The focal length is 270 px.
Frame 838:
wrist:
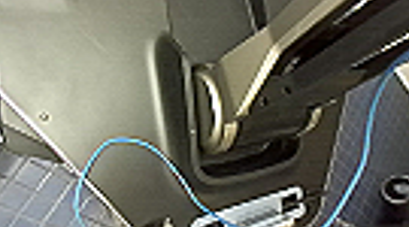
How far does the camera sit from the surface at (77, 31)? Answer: Estimated at 34.8 centimetres.
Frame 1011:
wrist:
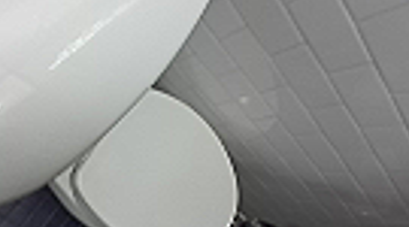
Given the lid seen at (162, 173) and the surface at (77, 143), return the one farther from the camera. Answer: The lid seen at (162, 173) is further.
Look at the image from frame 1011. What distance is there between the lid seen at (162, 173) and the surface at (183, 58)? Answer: Just about 28.7 centimetres.
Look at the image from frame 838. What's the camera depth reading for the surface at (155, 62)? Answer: I'd estimate 38.3 centimetres.
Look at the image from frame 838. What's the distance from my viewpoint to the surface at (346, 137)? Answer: Roughly 108.0 centimetres.
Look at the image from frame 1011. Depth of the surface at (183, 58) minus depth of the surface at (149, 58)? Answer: The gap is 42.5 centimetres.
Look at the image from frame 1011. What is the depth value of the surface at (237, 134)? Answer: It's 78.8 centimetres away.
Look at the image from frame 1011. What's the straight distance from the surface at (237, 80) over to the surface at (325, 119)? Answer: They're about 20.9 centimetres apart.
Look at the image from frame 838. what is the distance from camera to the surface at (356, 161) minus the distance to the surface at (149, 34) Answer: I'd say 72.3 centimetres.
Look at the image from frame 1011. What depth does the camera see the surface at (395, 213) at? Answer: Depth: 70.6 centimetres.
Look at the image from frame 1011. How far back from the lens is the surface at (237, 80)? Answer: The depth is 62.7 centimetres.
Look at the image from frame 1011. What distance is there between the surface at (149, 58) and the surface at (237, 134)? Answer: I get 58.2 centimetres.
